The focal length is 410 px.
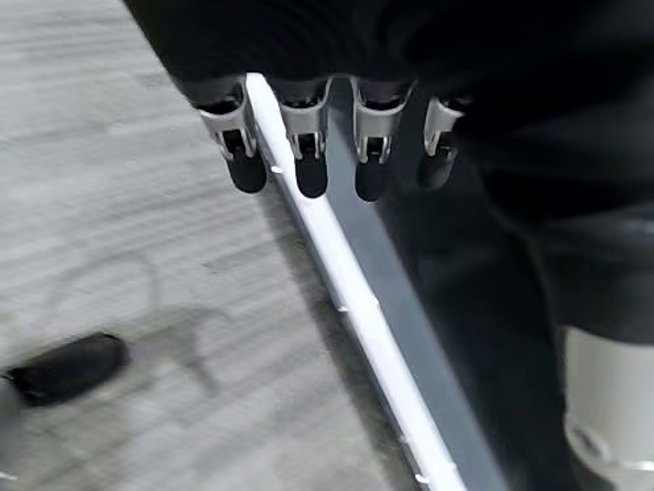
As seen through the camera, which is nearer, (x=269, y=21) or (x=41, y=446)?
(x=269, y=21)

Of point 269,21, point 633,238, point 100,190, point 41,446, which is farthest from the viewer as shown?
point 100,190

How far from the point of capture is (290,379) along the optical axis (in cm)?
62.7

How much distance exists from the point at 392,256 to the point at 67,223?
44.4 cm

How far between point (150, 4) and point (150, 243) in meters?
0.60

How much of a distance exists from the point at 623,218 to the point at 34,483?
650 mm

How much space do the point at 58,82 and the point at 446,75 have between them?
29.74 inches

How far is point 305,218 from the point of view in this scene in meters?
0.55

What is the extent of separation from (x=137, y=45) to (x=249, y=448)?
0.65 meters

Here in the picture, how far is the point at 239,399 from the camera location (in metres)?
0.59

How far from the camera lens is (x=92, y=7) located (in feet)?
2.37

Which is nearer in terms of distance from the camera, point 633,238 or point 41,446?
point 633,238

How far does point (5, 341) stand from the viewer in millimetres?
537

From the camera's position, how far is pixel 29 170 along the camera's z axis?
61.2cm

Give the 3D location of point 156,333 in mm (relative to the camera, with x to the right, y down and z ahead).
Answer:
(-235, 123, 591)

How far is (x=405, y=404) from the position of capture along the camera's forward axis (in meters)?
0.51

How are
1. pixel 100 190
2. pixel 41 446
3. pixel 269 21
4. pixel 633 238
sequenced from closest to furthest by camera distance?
pixel 633 238, pixel 269 21, pixel 41 446, pixel 100 190

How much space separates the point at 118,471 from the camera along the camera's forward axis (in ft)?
1.72

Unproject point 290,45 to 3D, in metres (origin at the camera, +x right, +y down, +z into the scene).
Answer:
(-0.006, -0.035, 0.079)

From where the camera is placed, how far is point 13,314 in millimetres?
549

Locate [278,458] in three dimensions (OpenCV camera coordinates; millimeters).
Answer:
(-70, 309, 584)

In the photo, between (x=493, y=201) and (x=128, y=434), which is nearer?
(x=493, y=201)

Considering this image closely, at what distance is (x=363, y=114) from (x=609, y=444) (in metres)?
0.12
